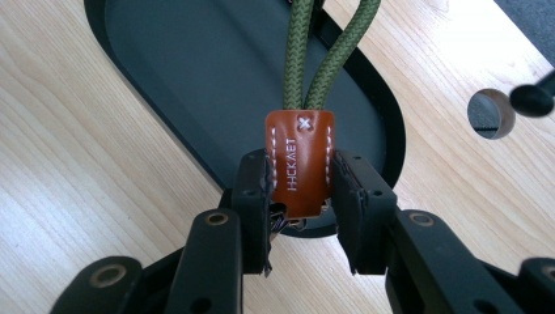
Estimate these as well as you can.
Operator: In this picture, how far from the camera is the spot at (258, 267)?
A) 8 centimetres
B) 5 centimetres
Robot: A
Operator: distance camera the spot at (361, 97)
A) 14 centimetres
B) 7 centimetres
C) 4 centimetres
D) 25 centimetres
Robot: D
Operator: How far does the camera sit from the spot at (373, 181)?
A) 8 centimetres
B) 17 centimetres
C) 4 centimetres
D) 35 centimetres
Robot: A
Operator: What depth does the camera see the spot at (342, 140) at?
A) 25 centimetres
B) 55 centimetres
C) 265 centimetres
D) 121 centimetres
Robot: A
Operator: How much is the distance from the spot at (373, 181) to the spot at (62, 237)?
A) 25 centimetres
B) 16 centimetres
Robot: A
